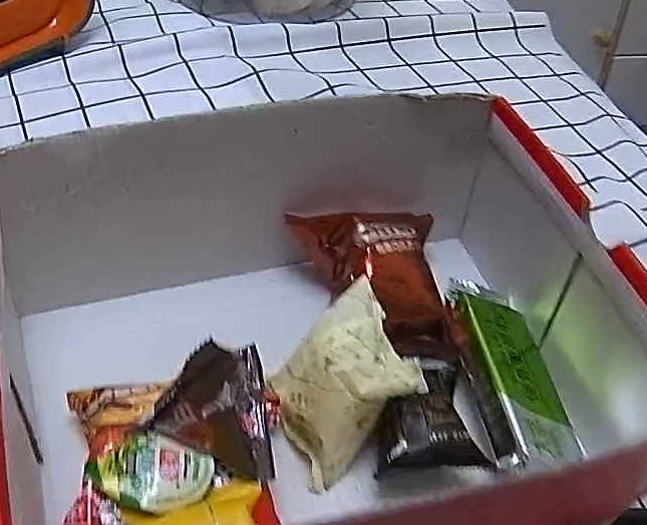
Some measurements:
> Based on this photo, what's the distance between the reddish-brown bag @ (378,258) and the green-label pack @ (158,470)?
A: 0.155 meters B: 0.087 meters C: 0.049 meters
A
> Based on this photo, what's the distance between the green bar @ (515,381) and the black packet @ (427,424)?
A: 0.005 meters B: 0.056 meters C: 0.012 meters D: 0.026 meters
B
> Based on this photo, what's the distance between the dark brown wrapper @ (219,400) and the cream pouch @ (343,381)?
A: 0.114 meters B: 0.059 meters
B
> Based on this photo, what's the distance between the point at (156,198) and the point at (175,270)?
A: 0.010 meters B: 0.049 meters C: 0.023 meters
B
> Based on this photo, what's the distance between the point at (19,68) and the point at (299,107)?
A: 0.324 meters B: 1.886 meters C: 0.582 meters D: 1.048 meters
A
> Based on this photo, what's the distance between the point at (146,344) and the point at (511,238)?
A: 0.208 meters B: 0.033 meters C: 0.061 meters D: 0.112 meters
A
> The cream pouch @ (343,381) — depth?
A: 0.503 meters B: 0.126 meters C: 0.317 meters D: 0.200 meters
C
